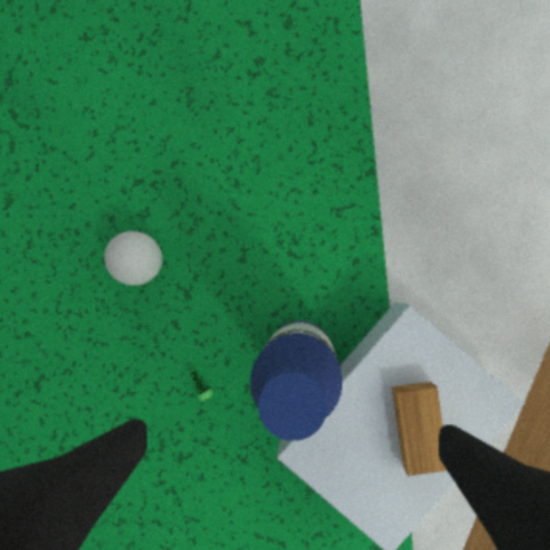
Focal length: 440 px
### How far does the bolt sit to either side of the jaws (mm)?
73 millimeters left

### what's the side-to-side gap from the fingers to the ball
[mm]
113 millimeters left

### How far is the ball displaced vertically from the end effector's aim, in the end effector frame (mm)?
67 millimeters up

